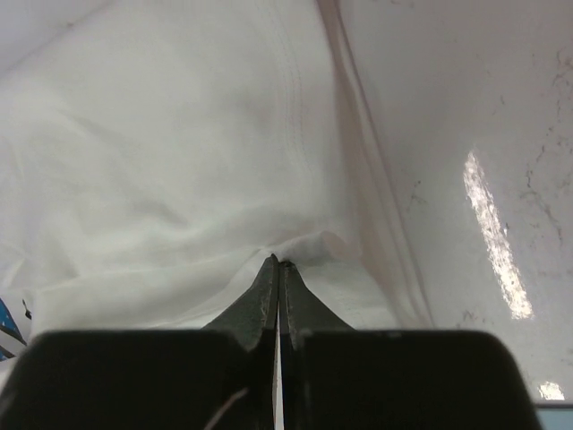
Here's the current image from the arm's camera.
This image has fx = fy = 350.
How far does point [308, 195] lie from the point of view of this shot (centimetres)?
14.9 centimetres
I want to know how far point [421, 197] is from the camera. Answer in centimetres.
13.5 centimetres
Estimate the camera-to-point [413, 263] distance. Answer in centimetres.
14.5 centimetres
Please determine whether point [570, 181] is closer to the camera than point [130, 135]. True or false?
true
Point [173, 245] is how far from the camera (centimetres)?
18.6 centimetres
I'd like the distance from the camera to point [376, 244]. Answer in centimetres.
14.8 centimetres
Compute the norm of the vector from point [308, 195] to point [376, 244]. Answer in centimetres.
3.5 centimetres
